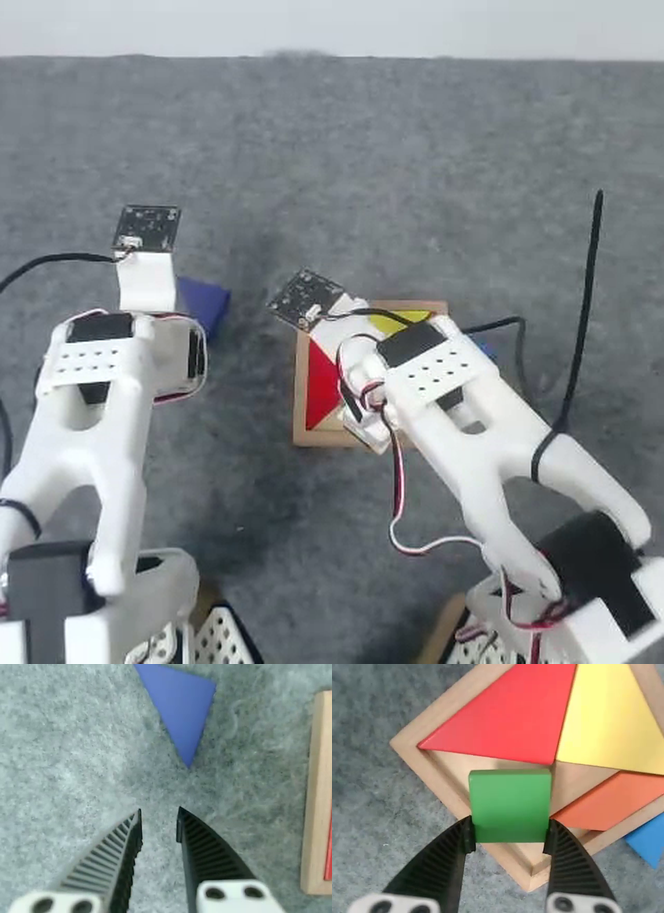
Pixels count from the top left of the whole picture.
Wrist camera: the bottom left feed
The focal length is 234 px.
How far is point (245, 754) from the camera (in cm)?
13.3
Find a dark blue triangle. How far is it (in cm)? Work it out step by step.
Pixel: (179, 703)
Opposite edges: (161, 715), (215, 688)
Size in the image = sqrt((215 - 161)^2 + (715 - 688)^2) = 60 px
Actual size ≈ 3.1 cm
Depth = focal length * actual size / size in the image = 234 * 3.1 / 60 = 12.1 cm
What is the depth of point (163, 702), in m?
0.12
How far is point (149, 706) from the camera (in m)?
0.13
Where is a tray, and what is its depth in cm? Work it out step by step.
Pixel: (318, 794)
Opposite edges: (316, 695), (316, 894)
Size in the image = 894 - 695 = 199 px
Actual size ≈ 11.5 cm
Depth = focal length * actual size / size in the image = 234 * 11.5 / 199 = 13.5 cm
